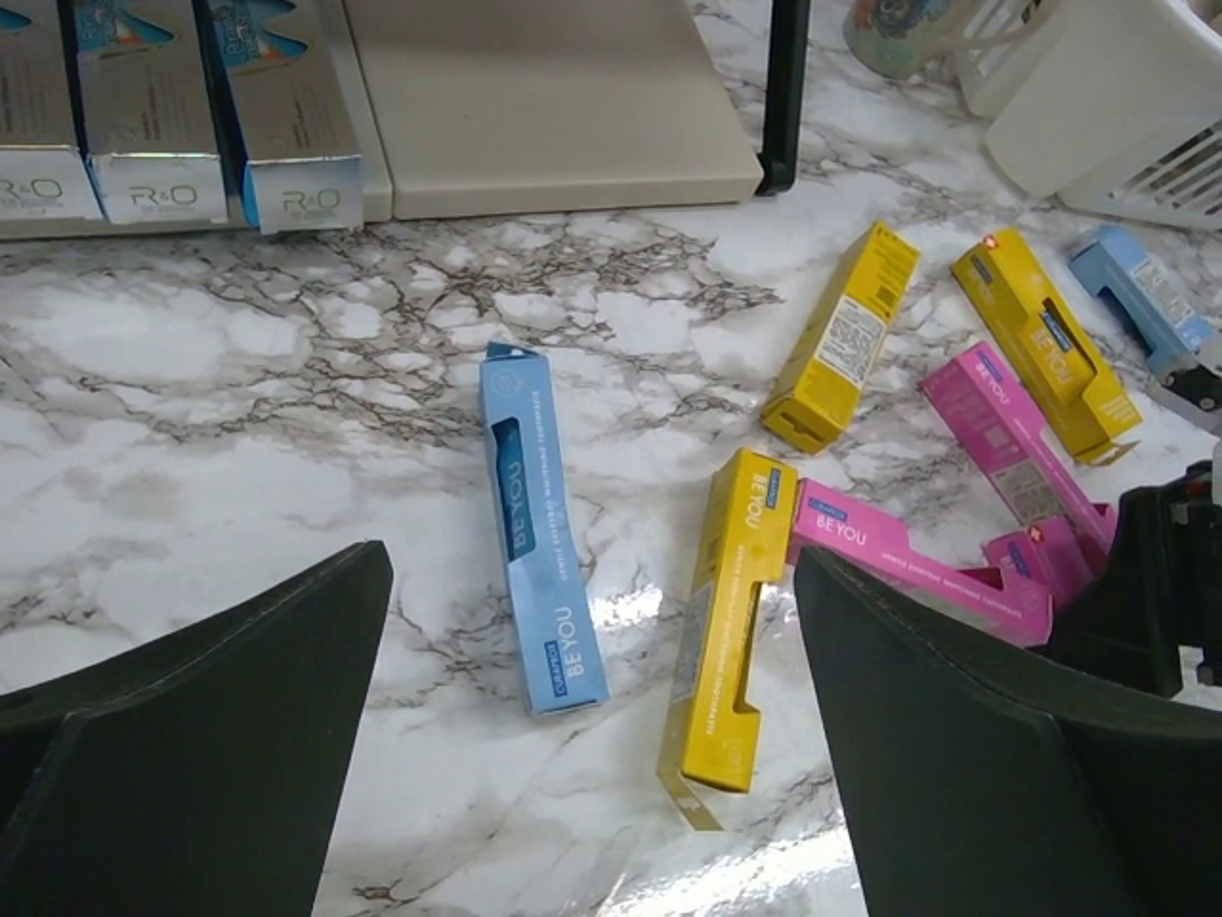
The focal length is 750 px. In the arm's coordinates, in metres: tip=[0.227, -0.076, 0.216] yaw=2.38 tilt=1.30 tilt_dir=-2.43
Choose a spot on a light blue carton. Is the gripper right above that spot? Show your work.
Light blue carton: pixel (562, 663)
Where the gripper would land: (453, 689)
Offset right in the image ≈ 0.039 m
Offset up in the image ≈ 0.007 m
Image right, in the arm's axes = (cos(yaw), sin(yaw)) = (cos(2.38), sin(2.38)) = (-0.724, 0.690)
Image up, in the arm's axes = (-sin(yaw), cos(yaw)) = (-0.690, -0.724)
Move = offset right · image right + offset up · image up = 0.039 · (-0.724, 0.690) + 0.007 · (-0.690, -0.724) = (-0.033, 0.022) m
New position = tip + move = (0.227, -0.076) + (-0.033, 0.022) = (0.194, -0.054) m
Distance to move = √((-0.033)² + 0.022²) = 0.040 m
Lined up (within 0.02 m)? 0.040 ≥ 0.02, so no
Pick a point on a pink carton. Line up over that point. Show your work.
Pink carton: pixel (995, 600)
Where the gripper would land: (453, 689)
Offset right in the image ≈ 0.276 m
Offset up in the image ≈ 0.050 m
Image right, in the arm's axes = (cos(yaw), sin(yaw)) = (cos(2.38), sin(2.38)) = (-0.724, 0.690)
Image up, in the arm's axes = (-sin(yaw), cos(yaw)) = (-0.690, -0.724)
Move = offset right · image right + offset up · image up = 0.276 · (-0.724, 0.690) + 0.050 · (-0.690, -0.724) = (-0.234, 0.154) m
New position = tip + move = (0.227, -0.076) + (-0.234, 0.154) = (-0.007, 0.078) m
Distance to move = √((-0.234)² + 0.154²) = 0.280 m
Lined up to begin with (within 0.02 m)? 0.280 ≥ 0.02, so no
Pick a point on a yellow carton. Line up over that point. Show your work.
Yellow carton: pixel (812, 402)
Where the gripper would land: (453, 689)
Offset right in the image ≈ 0.176 m
Offset up in the image ≈ 0.153 m
Image right, in the arm's axes = (cos(yaw), sin(yaw)) = (cos(2.38), sin(2.38)) = (-0.724, 0.690)
Image up, in the arm's axes = (-sin(yaw), cos(yaw)) = (-0.690, -0.724)
Move = offset right · image right + offset up · image up = 0.176 · (-0.724, 0.690) + 0.153 · (-0.690, -0.724) = (-0.233, 0.011) m
New position = tip + move = (0.227, -0.076) + (-0.233, 0.011) = (-0.006, -0.065) m
Distance to move = √((-0.233)² + 0.011²) = 0.233 m
Lined up to begin with (within 0.02 m)? 0.233 ≥ 0.02, so no
